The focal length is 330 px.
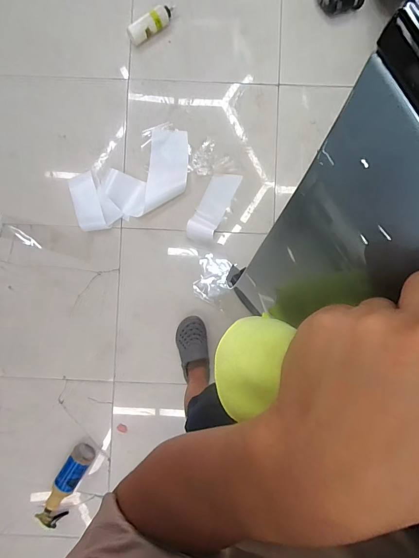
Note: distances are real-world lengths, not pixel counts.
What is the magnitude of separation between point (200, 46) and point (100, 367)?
4.185 feet

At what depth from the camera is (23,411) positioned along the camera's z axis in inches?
51.73

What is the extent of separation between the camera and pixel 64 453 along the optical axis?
4.374ft

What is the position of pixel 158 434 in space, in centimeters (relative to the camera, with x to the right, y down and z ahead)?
(-20.6, 63.4, 133.0)

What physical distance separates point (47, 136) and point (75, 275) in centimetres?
62.8

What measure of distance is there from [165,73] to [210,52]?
0.194 metres

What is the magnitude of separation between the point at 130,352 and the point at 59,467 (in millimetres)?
568

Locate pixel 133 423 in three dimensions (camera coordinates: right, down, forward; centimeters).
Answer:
(-30.3, 57.8, 130.5)

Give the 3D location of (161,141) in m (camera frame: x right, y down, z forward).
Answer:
(-0.176, -0.505, 1.205)

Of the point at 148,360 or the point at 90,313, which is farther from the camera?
the point at 148,360

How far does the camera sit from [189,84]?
124.3 centimetres

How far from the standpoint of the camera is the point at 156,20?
115.6 centimetres

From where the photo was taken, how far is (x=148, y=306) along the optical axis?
4.266 ft

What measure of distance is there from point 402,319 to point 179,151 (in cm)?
119.3

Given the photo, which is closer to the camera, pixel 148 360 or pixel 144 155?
pixel 144 155

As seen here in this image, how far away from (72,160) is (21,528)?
1.699 m

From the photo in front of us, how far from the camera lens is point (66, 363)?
4.143 ft

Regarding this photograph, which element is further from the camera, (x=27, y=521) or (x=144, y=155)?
(x=27, y=521)

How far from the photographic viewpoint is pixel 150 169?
1.194 m

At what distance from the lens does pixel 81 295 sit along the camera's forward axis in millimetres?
1215

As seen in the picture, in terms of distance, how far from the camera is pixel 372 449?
0.421 ft
